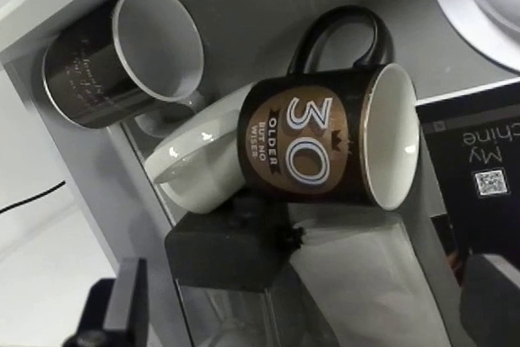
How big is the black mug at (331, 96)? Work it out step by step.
Actual size ≈ 12.9 cm
Endpoints: (322, 200), (339, 8)
Size in the image = √((339 - 322)² + (200 - 8)²) = 193 px
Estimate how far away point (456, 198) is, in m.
0.40
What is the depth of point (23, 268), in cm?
94.2
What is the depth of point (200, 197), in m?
0.46
